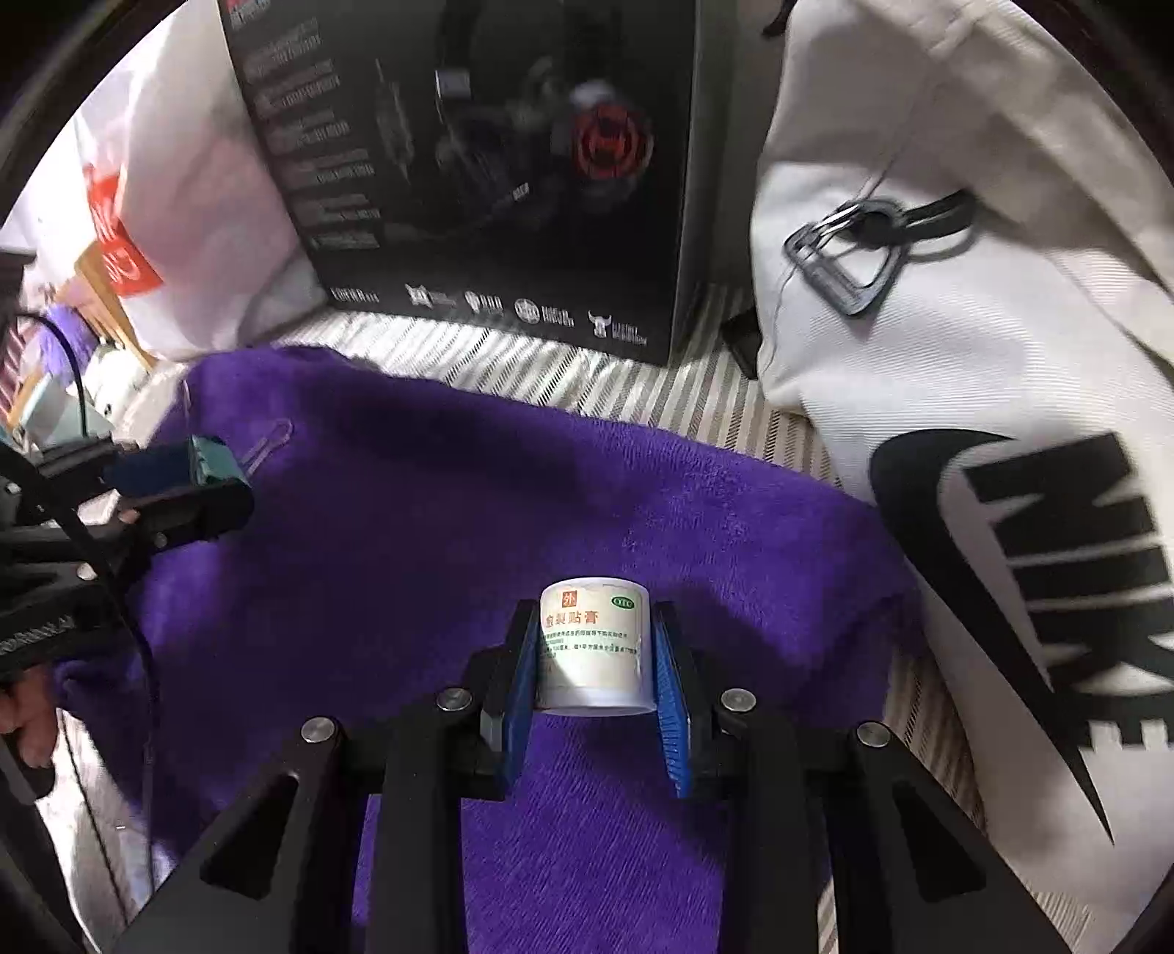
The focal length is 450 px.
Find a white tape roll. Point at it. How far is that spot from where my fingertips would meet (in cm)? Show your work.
Where the fingertips would meet: at (600, 623), depth ~ 12.9 cm
White tape roll: at (596, 621), depth ~ 9.8 cm
Forward = object depth - fingertip depth = 9.8 - 12.9 = -3.1 cm
Right of the fingertips ~ -0.1 cm
Down from the fingertips ~ -0.9 cm
Straight-line distance = sqrt(forward**2 + right**2 + down**2) = sqrt((-3.1)**2 + (-0.1)**2 + (-0.9)**2) = 3.2 cm
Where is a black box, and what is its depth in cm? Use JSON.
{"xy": [499, 164], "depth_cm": 12.4}
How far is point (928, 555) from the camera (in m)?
0.096
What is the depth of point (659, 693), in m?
0.094
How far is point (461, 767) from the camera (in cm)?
6.3
